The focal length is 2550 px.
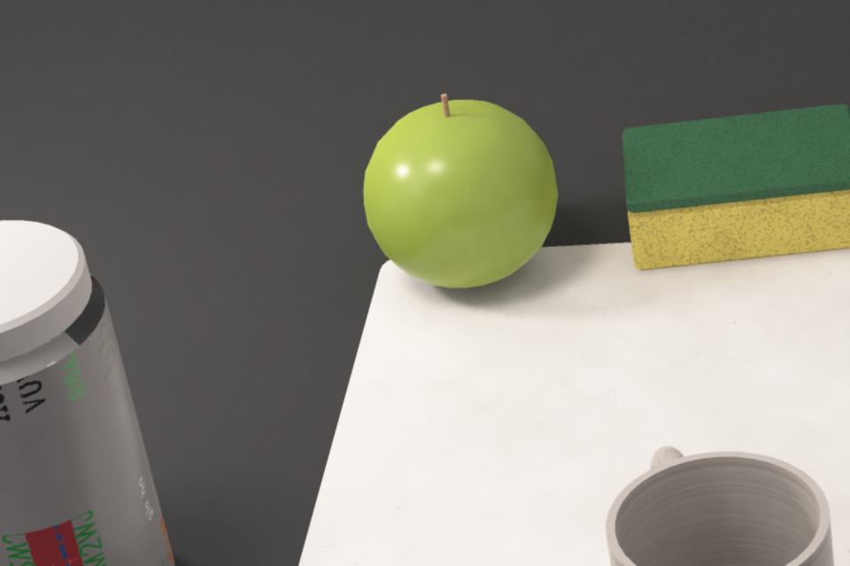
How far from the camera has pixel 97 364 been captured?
35.32 inches

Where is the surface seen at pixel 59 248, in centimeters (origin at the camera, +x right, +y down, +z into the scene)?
(-12.9, -1.2, 90.4)

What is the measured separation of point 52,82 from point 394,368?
0.36 m

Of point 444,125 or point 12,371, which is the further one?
point 444,125

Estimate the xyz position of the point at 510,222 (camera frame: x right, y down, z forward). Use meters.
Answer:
(0.036, -0.026, 1.075)

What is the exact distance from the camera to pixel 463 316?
3.604 ft

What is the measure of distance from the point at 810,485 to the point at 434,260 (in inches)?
11.18

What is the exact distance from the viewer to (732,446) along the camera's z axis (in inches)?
39.09

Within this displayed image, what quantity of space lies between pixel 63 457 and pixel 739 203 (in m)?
0.34

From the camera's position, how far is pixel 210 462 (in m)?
1.04

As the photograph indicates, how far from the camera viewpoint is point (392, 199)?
1079mm

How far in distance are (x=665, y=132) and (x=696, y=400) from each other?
0.521 feet

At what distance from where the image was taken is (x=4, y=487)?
0.90 meters

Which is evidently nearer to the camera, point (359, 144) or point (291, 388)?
point (291, 388)

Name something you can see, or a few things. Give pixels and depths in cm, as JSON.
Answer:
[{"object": "sponge", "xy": [738, 187], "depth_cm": 108.4}]

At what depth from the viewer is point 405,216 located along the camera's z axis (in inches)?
42.36

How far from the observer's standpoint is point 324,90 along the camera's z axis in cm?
129.5
